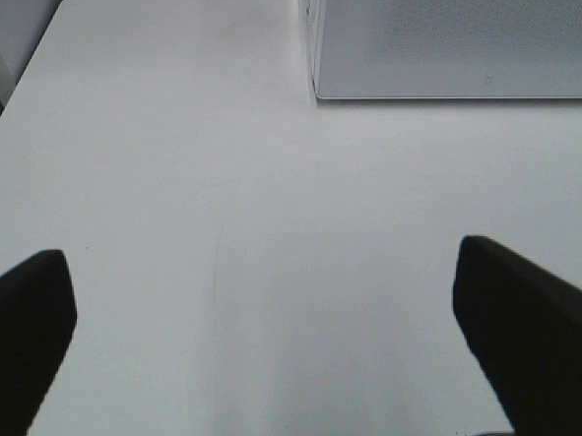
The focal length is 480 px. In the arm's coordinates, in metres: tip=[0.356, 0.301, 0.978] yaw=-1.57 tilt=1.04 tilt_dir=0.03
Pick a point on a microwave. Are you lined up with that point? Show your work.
Microwave: at (444, 33)
Going straight down, the gripper lands: below the image
Offset right in the image ~ 0.166 m
Offset up in the image ~ 0.346 m
Image right, in the arm's axes = (cos(yaw), sin(yaw)) = (cos(-1.57), sin(-1.57)) = (0.001, -1.000)
Image up, in the arm's axes = (-sin(yaw), cos(yaw)) = (1.000, 0.001)
Move = offset right * image right + offset up * image up = 0.166 * (0.001, -1.000) + 0.346 * (1.000, 0.001) = (0.346, -0.166) m
Goal = tip + move = (0.356, 0.301) + (0.346, -0.166) = (0.702, 0.135) m
Length of the move = sqrt(0.346**2 + (-0.166)**2) = 0.384 m
Lined up (within 0.02 m)? 0.384 >= 0.02, so no
